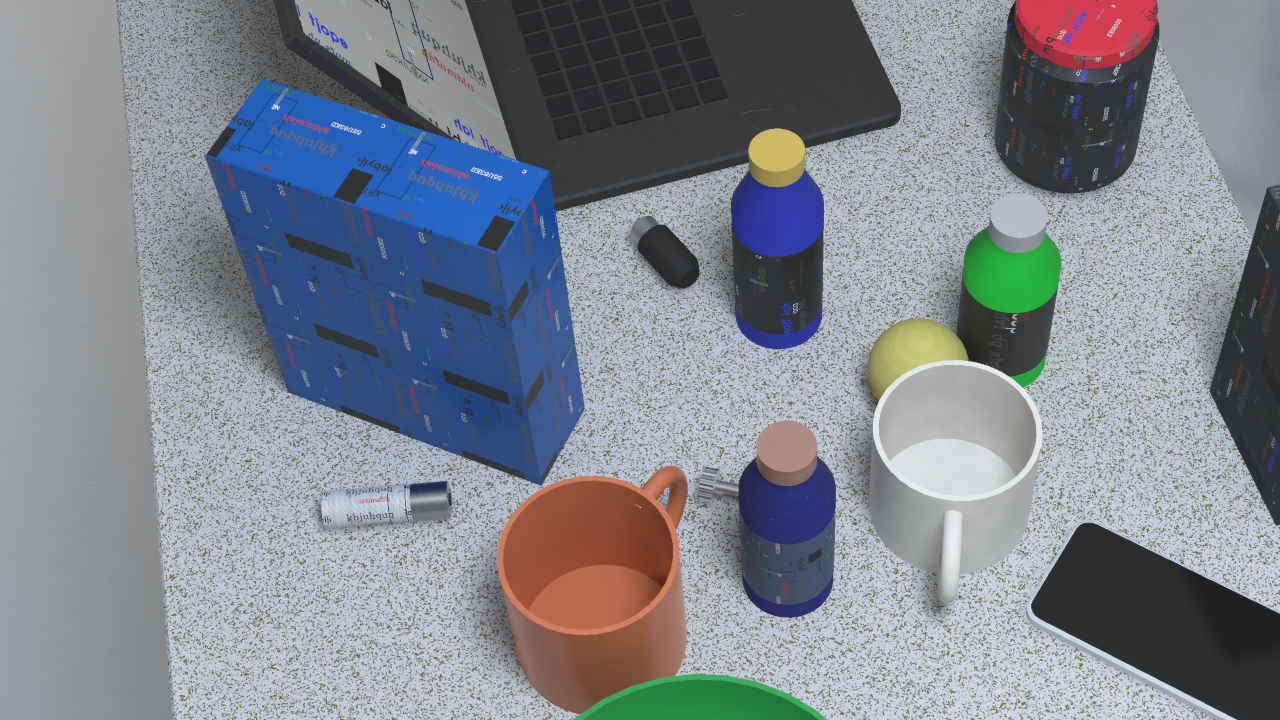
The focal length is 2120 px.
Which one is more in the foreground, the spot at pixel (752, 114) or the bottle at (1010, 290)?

The bottle at (1010, 290)

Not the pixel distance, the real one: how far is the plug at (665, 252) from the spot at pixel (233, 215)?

0.273 m

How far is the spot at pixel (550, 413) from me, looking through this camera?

1.163 m

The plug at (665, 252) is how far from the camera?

1.252 m

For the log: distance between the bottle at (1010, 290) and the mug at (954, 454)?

0.104 m

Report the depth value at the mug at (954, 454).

1.181 m

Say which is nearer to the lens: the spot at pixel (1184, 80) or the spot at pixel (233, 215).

The spot at pixel (233, 215)

